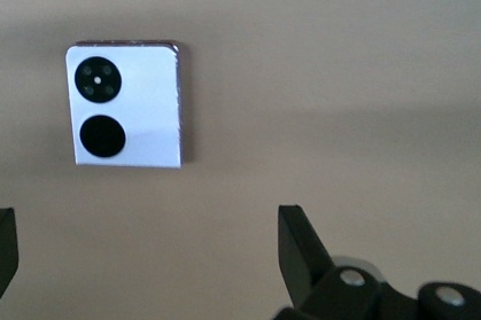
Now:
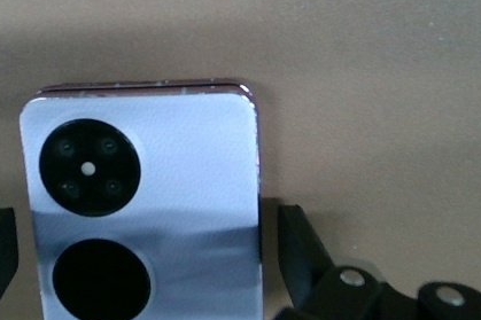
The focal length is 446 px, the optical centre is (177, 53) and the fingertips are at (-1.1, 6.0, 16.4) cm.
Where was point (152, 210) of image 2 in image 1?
[126, 102]
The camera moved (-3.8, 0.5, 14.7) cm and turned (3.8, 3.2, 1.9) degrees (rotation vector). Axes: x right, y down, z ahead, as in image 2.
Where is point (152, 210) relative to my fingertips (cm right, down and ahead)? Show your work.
Match in image 1: (126, 102)
Lens distortion: small
With the camera's turn undone = (126, 102) rotated by (-3.8, -3.2, -1.9) degrees = (102, 135)
Parallax in y = 135 - 210 = -75 px
Pixels from centre = 135 - 53 = 82 px
Depth = (focal length * move down - pixels from centre * move ahead) / parallax = (446 * 0.5 - 82 * 14.7) / (-75) = (223 - 1205.4) / (-75) = -982.4 / (-75) = 13.1 cm
Right of the camera = (x - centre x) * depth / focal length = (152 - 177) * 13.1 / 446 = -0.7 cm
Down from the camera = (y - centre y) * depth / focal length = (210 - 53) * 13.1 / 446 = 4.6 cm
Offset = (right, down, depth) - fingertips = (-0.7, 4.6, 13.1) - (-1.1, 6.0, 16.4) = (0.4, -1.4, -3.3) cm
Between the fingers? maybe
